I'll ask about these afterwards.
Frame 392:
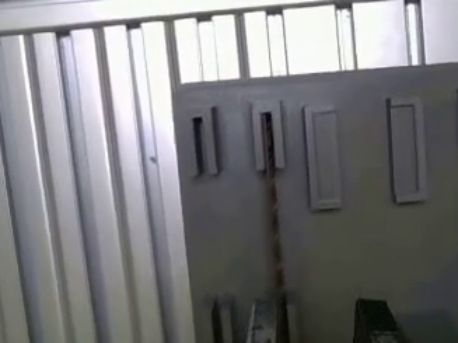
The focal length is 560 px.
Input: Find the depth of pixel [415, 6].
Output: 30.7cm.
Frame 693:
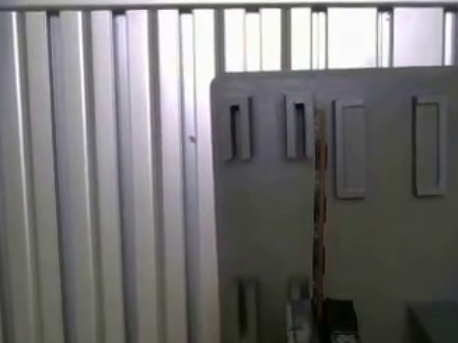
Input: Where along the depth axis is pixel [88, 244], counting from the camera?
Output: 35.3cm or so.
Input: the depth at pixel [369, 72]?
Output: It's roughly 31.8cm from the lens.
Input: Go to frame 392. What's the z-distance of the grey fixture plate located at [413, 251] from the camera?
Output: Somewhere near 31.2cm.
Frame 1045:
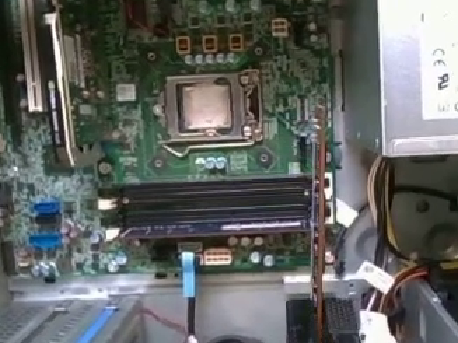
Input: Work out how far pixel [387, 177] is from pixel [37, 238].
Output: My estimate is 25.4cm.
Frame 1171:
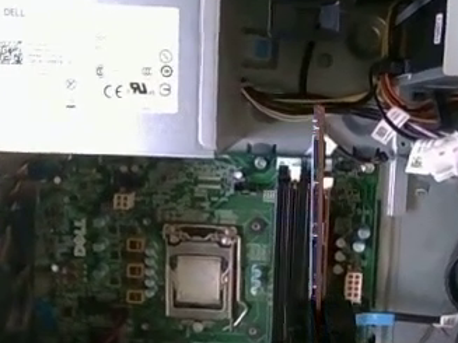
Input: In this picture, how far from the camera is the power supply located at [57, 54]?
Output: Roughly 23.4cm.
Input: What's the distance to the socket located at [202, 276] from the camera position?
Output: 38.2cm, roughly.
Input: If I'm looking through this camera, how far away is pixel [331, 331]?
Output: 13.8cm from the camera.
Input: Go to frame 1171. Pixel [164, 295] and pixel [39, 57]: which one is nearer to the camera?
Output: Pixel [39, 57] is closest.
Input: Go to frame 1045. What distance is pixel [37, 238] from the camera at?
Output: It's roughly 41.1cm from the lens.
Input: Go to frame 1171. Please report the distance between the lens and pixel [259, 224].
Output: Close to 37.9cm.
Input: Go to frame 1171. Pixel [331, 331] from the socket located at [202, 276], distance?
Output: I get 25.0cm.
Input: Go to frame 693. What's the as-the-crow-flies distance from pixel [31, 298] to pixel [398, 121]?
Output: I'd say 25.4cm.
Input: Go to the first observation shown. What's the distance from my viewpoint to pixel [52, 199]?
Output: 33.0cm from the camera.
